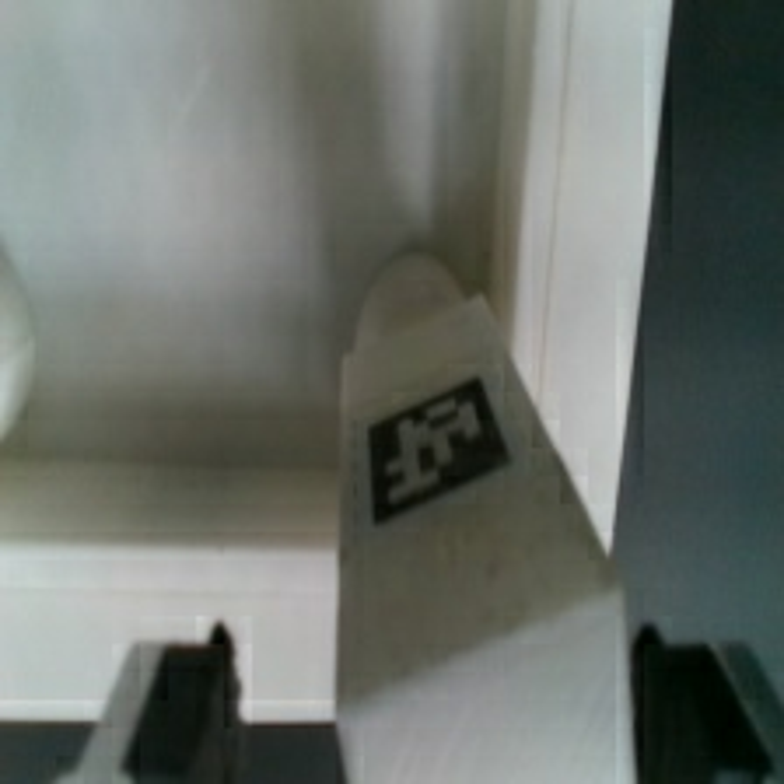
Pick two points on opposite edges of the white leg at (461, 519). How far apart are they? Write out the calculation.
Real size ≈ 3.4 cm
Edge pixels: (341, 519), (589, 519)
Apparent size = 589 - 341 = 248 px
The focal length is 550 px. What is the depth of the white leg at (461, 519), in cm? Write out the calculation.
Depth = focal length × real size / apparent size = 550 × 3.4 / 248 = 7.5 cm
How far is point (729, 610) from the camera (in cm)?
17.7
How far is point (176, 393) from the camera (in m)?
0.148
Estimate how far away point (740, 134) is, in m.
0.147
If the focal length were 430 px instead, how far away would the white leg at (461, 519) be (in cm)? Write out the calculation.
Depth = focal length × real size / apparent size = 430 × 3.4 / 248 = 5.9 cm
